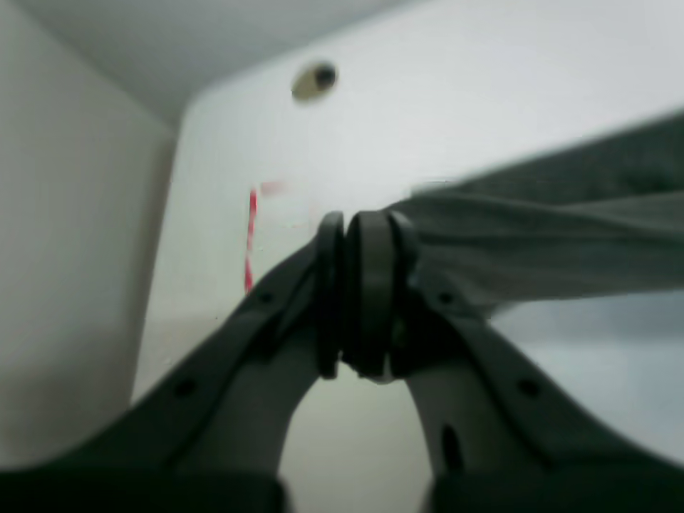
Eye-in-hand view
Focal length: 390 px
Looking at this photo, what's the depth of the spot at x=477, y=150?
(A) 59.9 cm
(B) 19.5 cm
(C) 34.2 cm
C
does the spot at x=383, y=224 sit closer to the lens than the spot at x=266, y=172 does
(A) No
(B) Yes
B
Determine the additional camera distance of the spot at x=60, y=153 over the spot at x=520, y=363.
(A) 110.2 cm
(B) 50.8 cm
B
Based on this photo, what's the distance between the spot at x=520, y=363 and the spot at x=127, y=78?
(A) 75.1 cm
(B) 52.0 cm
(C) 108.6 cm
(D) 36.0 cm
A
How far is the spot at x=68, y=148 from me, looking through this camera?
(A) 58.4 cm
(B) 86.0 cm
A
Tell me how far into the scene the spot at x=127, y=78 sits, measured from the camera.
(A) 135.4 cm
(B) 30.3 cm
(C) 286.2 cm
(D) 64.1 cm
D
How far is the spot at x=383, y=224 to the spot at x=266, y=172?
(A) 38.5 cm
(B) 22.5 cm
A
